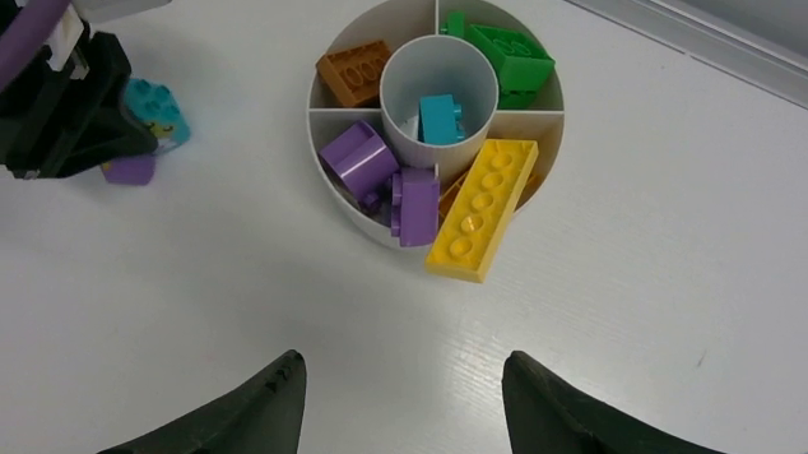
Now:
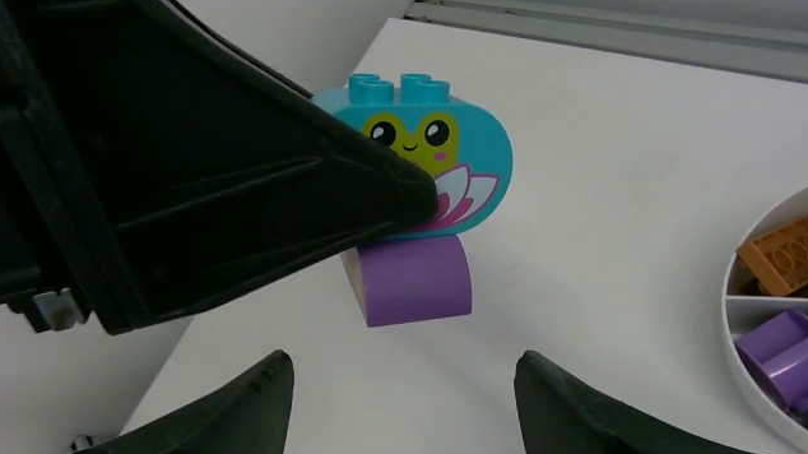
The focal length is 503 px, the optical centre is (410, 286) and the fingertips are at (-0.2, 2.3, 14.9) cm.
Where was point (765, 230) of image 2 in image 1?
[339, 47]
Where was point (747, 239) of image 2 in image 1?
[324, 54]
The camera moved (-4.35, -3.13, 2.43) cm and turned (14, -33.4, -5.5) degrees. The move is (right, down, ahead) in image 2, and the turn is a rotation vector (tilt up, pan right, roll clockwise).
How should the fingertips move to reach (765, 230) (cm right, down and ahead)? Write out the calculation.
Same point in image 1: (339, 47)
Lens distortion: small
With the camera's turn undone = (339, 47) rotated by (-14, 33.4, 5.5) degrees = (662, 180)
Parallax in x = 662 - 765 = -103 px
Pixels from centre = 662 - 410 = 252 px
Depth = (focal length * move right - pixels from centre * move ahead) / parallax = (503 * (-4.35) - 252 * 2.43) / (-103) = (-2188.05 - 612.36) / (-103) = -2800.41 / (-103) = 27.2 cm
Right of the camera ≈ 19.5 cm
Down from the camera ≈ -3.1 cm
From the fingertips = (right, down, depth) - fingertips = (19.5, -3.1, 27.2) - (-0.2, 2.3, 14.9) = (19.7, -5.4, 12.3) cm
Between the fingers? no
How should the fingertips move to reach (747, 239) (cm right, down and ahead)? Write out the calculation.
Same point in image 1: (324, 54)
Lens distortion: small
With the camera's turn undone = (324, 54) rotated by (-14, 33.4, 5.5) degrees = (644, 188)
Parallax in x = 644 - 747 = -103 px
Pixels from centre = 644 - 410 = 234 px
Depth = (focal length * move right - pixels from centre * move ahead) / parallax = (503 * (-4.35) - 234 * 2.43) / (-103) = (-2188.05 - 568.62) / (-103) = -2756.67 / (-103) = 26.8 cm
Right of the camera ≈ 18.2 cm
Down from the camera ≈ -2.6 cm
From the fingertips = (right, down, depth) - fingertips = (18.2, -2.6, 26.8) - (-0.2, 2.3, 14.9) = (18.4, -4.9, 11.9) cm
Between the fingers? no
